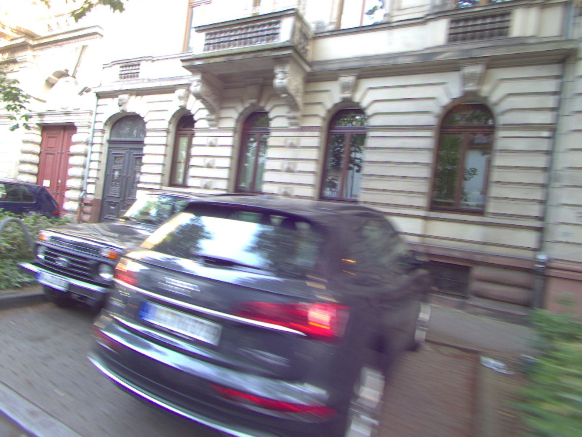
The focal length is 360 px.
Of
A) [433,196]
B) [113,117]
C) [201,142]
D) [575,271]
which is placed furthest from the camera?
[113,117]

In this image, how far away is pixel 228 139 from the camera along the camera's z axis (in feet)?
32.2

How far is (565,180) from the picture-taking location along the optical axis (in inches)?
249

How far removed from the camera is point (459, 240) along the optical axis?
7196 millimetres

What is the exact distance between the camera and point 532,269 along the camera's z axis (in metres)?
6.46

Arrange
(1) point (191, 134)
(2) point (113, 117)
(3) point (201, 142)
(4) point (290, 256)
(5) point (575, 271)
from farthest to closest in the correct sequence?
(2) point (113, 117), (1) point (191, 134), (3) point (201, 142), (5) point (575, 271), (4) point (290, 256)

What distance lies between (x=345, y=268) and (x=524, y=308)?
599 cm

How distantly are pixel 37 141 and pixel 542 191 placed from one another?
16942 millimetres

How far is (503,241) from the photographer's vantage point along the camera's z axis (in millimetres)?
6742

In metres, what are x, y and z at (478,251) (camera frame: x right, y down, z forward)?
(3.62, 0.61, 7.02)

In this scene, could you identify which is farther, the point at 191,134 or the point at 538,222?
the point at 191,134

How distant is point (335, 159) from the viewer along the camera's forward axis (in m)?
11.0

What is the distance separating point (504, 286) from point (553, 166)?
223cm

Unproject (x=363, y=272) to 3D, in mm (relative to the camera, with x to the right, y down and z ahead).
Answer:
(495, 353, 2459)

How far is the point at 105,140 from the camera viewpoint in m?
12.5

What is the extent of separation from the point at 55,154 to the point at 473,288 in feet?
49.9

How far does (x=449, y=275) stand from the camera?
739 centimetres

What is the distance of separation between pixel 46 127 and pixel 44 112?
0.61 meters

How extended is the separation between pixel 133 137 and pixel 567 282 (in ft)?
45.1

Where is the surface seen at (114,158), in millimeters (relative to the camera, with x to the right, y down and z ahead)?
(-6226, -2015, 12522)

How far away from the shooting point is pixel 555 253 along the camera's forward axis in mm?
6299

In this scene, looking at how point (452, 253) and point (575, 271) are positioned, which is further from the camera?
point (452, 253)

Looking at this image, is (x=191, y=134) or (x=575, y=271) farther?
(x=191, y=134)
